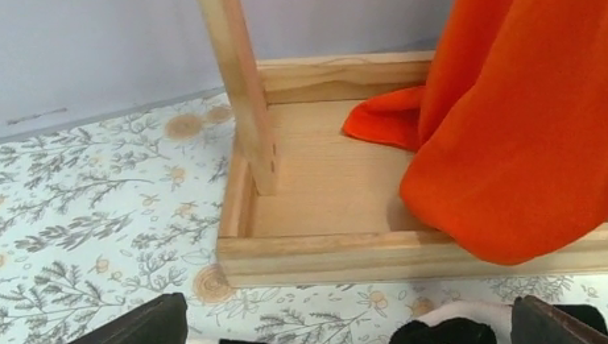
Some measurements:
depth of the surface at column 15, row 278 = 20.2 inches.
the surface at column 410, row 34 to the surface at column 211, row 328 straight line = 15.9 inches.
the surface at column 365, row 193 z distance from camera = 20.5 inches.
the surface at column 238, row 309 camera range = 18.2 inches.
